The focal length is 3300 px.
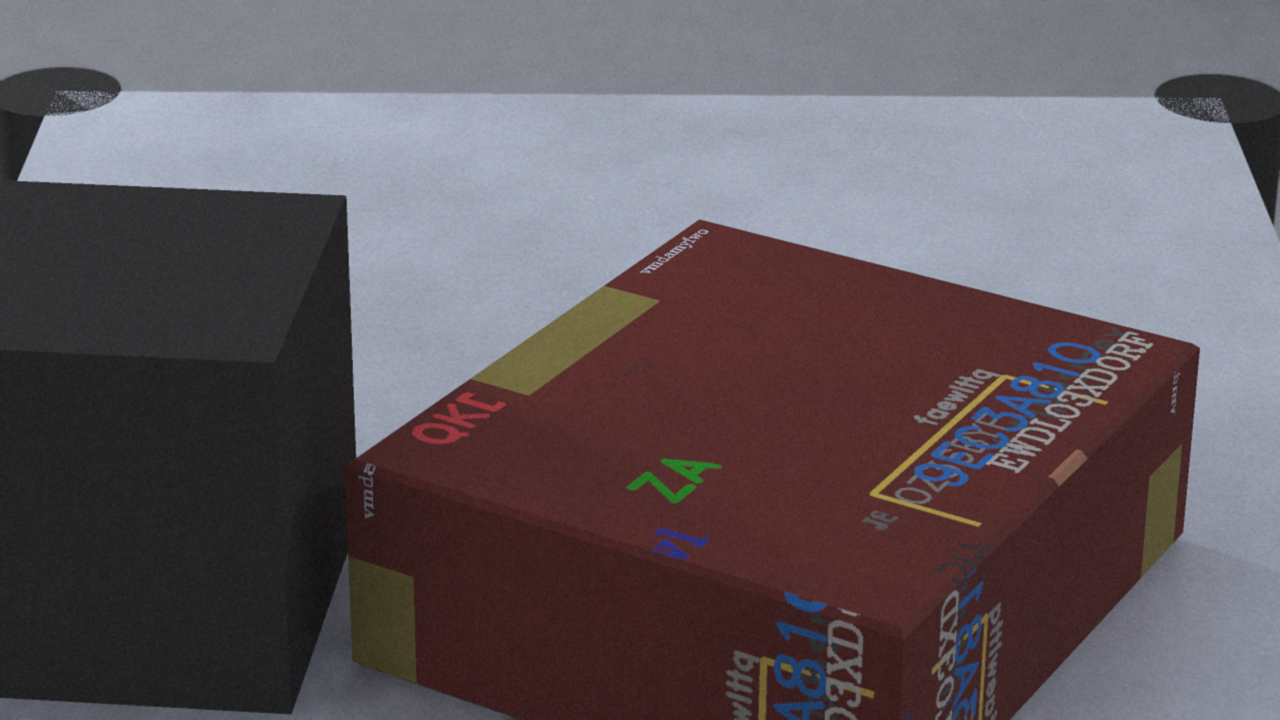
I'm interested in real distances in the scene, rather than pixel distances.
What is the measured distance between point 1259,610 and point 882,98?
16.8 cm

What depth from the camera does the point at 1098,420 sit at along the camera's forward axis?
0.387m

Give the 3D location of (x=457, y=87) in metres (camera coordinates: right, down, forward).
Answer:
(-0.187, -0.280, 3.384)

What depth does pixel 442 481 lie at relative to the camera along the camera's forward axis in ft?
1.223

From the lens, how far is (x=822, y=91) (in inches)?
133.07

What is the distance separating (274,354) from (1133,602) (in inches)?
4.46

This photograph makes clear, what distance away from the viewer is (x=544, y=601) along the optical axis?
1.212 ft

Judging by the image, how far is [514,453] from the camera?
37.9 centimetres

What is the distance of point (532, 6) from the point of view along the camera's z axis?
3.595m

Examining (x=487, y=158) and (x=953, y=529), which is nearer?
(x=953, y=529)

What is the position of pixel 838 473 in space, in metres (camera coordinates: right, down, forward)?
(0.023, 0.013, 0.375)

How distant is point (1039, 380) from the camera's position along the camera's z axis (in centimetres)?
39.6

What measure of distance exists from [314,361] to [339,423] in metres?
0.020

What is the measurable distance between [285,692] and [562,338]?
0.190ft

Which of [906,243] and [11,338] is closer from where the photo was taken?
[11,338]

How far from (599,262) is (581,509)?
0.128 meters

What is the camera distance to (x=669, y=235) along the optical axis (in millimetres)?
500

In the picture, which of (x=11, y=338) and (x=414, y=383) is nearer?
(x=11, y=338)

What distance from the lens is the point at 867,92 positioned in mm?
3378

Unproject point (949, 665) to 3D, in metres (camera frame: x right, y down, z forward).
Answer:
(0.034, 0.033, 0.358)

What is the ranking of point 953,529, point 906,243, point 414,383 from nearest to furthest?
point 953,529 < point 414,383 < point 906,243

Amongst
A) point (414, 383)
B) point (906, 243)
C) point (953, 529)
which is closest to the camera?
point (953, 529)

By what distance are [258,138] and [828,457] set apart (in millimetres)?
181
